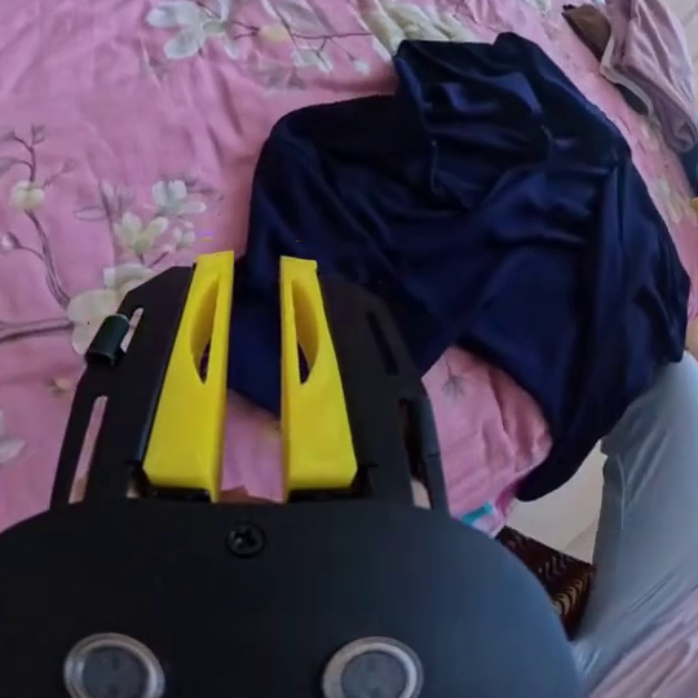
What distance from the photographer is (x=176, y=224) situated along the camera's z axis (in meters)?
0.206

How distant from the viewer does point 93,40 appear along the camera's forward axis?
0.186 meters

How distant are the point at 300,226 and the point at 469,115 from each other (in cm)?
20.1

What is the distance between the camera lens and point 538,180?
31.9 cm

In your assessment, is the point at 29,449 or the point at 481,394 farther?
the point at 481,394

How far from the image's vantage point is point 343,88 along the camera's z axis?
10.83 inches

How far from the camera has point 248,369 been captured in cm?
21.8

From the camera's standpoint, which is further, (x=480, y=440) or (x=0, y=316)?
(x=480, y=440)

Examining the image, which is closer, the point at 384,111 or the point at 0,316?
the point at 0,316

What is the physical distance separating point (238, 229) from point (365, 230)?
0.301ft

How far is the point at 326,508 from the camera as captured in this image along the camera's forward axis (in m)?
0.060

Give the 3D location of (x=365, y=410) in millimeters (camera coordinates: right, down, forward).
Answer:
(4, 13, 81)

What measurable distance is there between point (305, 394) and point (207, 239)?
0.575ft

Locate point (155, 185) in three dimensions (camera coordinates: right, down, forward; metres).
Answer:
(-0.129, -0.108, 0.204)

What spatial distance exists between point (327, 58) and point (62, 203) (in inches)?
10.85

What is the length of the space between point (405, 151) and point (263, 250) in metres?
0.147

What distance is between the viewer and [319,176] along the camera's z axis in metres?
0.242

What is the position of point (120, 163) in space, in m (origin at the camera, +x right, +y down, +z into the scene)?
(-0.157, -0.125, 0.195)

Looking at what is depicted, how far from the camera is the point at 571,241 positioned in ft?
1.054

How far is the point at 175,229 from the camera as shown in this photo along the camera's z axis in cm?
20.5

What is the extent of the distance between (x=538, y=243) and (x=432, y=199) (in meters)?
0.116
